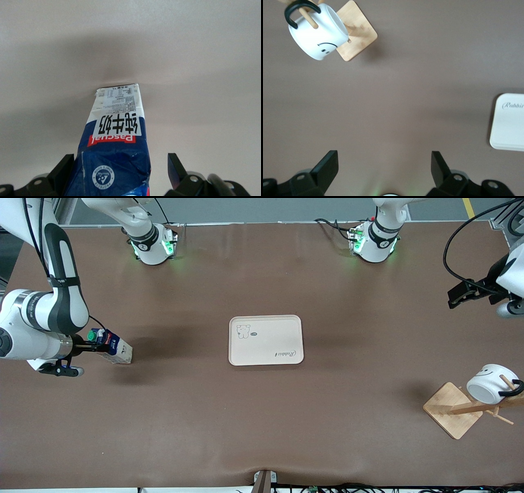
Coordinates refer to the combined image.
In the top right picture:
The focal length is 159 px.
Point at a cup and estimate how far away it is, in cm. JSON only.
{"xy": [315, 33], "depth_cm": 30.0}
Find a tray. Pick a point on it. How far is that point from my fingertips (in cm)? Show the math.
Where the fingertips would meet: at (384, 159), depth ≈ 16.4 cm
Tray: at (509, 127), depth ≈ 59.8 cm
Ahead = object depth - fingertip depth = 59.8 - 16.4 = 43.4 cm
Right of the fingertips ≈ 45.0 cm
Down from the fingertips ≈ 4.4 cm
Straight-line distance = √(ahead² + right² + down²) = √(43.4² + 45.0² + 4.4²) = 62.7 cm
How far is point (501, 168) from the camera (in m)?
0.638
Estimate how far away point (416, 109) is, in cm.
62.6
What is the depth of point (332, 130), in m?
0.683
